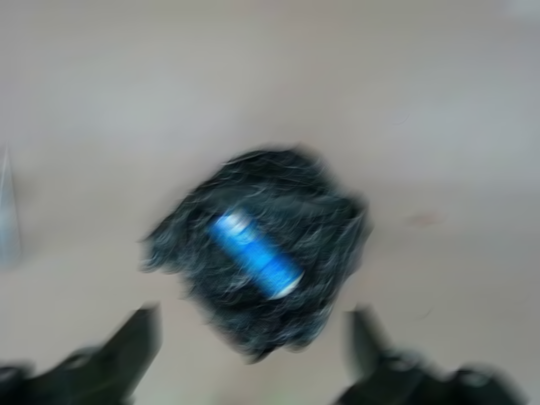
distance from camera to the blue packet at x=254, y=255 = 58.3cm
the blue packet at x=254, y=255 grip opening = 5.9cm
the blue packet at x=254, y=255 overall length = 19.0cm
